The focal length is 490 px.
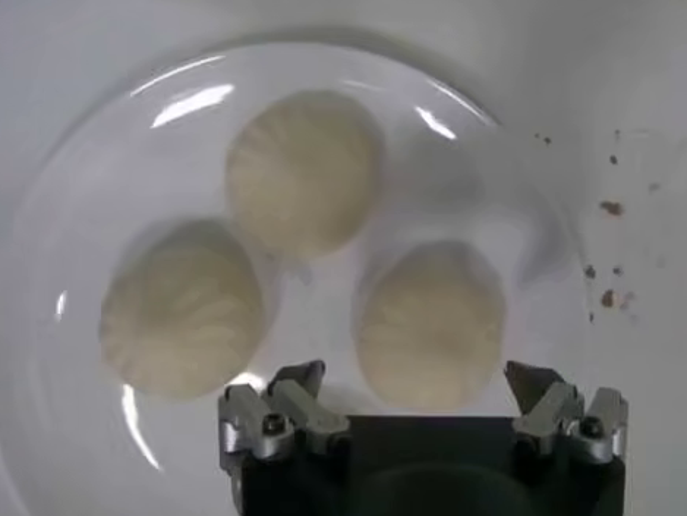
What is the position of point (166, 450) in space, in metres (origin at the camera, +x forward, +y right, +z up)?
(0.284, -0.099, -0.109)

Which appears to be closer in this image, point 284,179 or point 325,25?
point 284,179

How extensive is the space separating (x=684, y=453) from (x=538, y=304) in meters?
0.148

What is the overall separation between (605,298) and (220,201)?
23.8cm

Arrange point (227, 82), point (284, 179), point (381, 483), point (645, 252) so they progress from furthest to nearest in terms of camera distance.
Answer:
1. point (645, 252)
2. point (227, 82)
3. point (284, 179)
4. point (381, 483)

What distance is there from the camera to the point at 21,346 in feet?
0.883

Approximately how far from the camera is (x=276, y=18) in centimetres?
28.6

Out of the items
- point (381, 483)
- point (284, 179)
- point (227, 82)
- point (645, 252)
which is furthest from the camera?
point (645, 252)

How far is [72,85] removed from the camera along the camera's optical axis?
0.937 ft

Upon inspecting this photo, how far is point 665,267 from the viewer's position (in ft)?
0.943

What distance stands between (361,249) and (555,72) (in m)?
0.162

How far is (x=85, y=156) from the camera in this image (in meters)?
0.261

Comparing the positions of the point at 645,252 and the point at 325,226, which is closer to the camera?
the point at 325,226

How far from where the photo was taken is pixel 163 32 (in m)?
0.285

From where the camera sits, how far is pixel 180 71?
260 millimetres

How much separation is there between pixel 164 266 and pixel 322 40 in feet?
0.509

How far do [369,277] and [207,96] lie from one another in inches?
5.16

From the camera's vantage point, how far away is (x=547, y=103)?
0.938 feet

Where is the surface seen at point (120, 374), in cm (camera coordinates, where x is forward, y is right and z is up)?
(24.7, -10.8, -5.7)

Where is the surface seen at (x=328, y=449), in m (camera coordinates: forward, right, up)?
(0.146, -0.004, -0.057)

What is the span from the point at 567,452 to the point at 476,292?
136 millimetres

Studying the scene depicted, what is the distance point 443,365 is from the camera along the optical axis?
0.881ft

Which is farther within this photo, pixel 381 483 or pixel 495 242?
pixel 495 242
